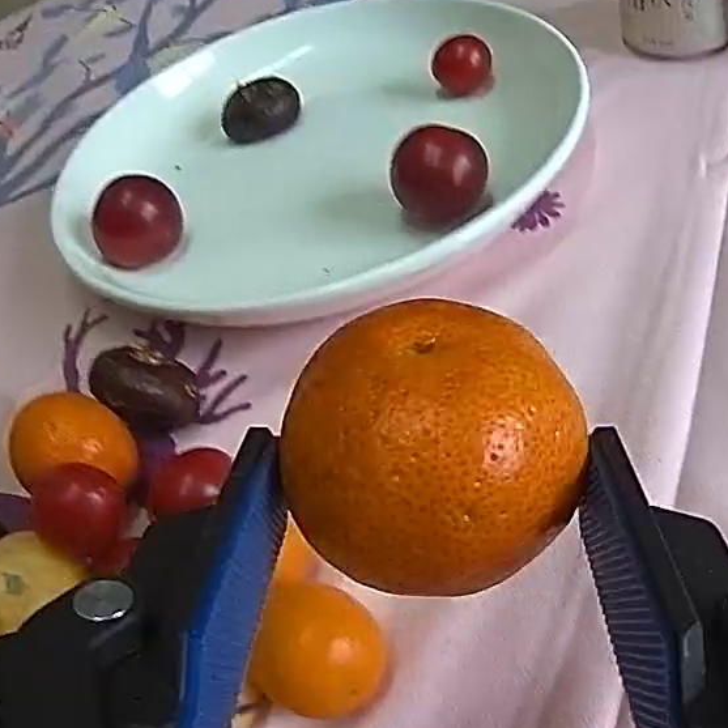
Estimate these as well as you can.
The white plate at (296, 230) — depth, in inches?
14 in
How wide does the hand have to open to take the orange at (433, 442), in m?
0.04 m
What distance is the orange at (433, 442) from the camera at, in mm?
103 mm
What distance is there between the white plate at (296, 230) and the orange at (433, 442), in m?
0.25 m
